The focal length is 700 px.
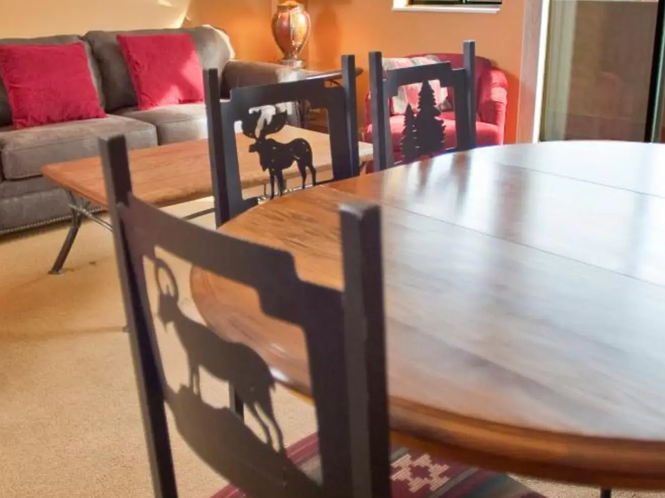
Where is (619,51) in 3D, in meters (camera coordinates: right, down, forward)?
(1.64, -1.15, 3.98)

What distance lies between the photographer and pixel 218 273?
693 mm

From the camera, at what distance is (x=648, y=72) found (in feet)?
12.7

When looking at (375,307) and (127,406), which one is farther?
(127,406)

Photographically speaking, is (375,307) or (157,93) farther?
(157,93)

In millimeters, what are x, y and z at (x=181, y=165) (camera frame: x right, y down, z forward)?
(-604, -339, 2730)

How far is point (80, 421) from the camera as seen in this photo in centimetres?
207

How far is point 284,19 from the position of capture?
474cm

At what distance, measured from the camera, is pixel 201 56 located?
440cm

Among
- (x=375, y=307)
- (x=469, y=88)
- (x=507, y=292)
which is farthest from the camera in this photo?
(x=469, y=88)

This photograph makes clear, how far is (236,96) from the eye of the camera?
155cm

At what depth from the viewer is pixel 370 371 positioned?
24.7 inches

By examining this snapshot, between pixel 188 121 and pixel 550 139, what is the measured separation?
2.36 m

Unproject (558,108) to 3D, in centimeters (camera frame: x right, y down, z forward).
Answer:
(140, -89, 434)

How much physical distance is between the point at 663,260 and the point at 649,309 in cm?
20

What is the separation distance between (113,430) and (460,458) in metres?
1.52

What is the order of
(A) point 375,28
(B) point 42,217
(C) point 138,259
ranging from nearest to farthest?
(C) point 138,259 < (B) point 42,217 < (A) point 375,28

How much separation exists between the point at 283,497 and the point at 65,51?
357cm

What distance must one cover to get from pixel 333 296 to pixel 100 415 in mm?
1683

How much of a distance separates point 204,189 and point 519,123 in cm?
259

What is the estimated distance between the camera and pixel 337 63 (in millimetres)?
5169

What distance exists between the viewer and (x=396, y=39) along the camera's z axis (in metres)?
4.79
